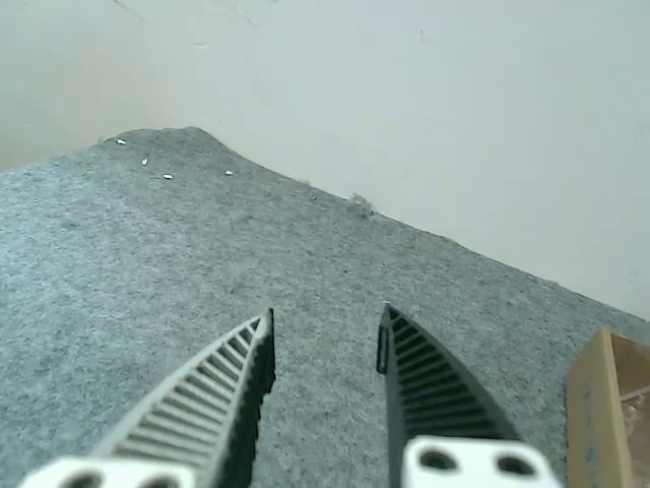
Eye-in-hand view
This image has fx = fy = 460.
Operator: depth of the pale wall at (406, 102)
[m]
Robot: Approximately 0.515 m.
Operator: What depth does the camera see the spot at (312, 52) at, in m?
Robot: The camera is 0.532 m from the spot at (312, 52).
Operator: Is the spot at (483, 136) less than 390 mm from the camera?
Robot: No.
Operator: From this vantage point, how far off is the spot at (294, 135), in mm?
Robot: 596 mm.
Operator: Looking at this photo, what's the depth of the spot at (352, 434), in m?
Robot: 0.313 m.
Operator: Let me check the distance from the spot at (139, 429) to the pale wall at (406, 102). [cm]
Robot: Around 48.9 cm, point to point.
